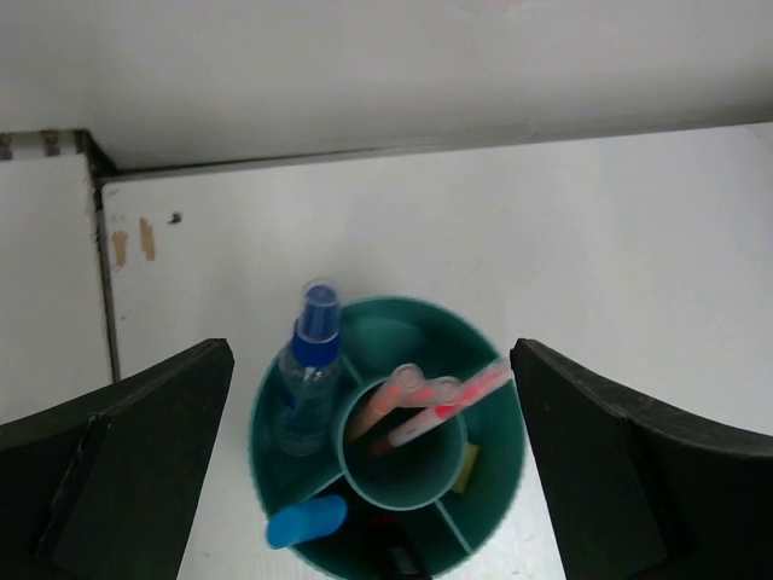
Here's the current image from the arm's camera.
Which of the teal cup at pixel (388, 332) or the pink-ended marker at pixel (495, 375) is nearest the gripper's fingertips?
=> the pink-ended marker
